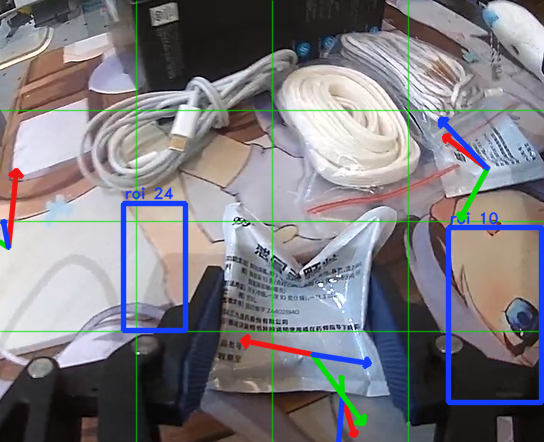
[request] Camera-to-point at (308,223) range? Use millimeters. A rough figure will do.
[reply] I'd estimate 157 millimeters.
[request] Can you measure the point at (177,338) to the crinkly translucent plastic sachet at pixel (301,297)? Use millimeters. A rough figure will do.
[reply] Straight line: 51 millimeters.
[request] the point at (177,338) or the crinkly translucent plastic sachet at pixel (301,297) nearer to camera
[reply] The point at (177,338), by the look of it.
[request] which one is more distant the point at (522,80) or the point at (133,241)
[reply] I'd go with the point at (522,80).
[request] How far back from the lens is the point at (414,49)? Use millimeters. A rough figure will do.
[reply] Depth: 198 millimeters.
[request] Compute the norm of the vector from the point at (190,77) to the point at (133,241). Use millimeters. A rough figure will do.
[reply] About 94 millimeters, straight-line.
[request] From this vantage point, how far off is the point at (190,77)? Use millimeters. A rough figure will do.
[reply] Around 184 millimeters.
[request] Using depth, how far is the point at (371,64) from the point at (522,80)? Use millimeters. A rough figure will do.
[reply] About 161 millimeters.
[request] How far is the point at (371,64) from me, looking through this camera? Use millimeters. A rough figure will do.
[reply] 196 millimeters, roughly.
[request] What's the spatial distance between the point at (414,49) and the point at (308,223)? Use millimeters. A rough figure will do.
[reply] They're about 137 millimeters apart.
